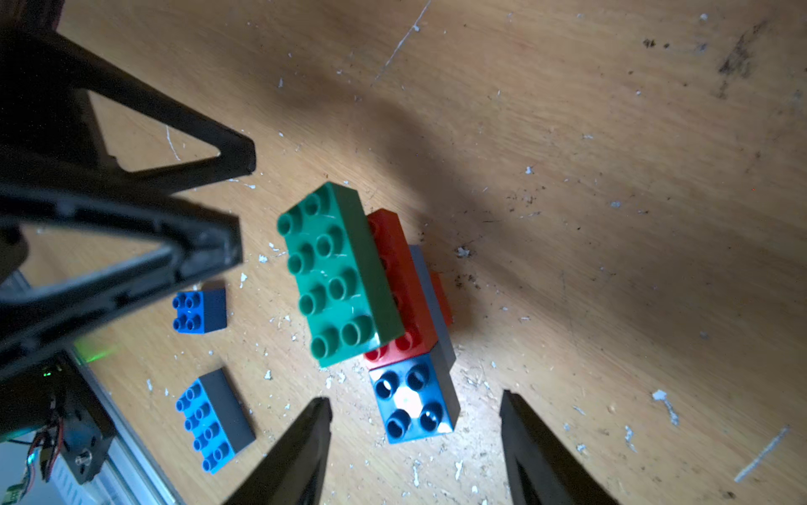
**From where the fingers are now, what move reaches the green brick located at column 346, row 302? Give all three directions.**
2.4 cm to the left, 2.3 cm up, 2.6 cm forward

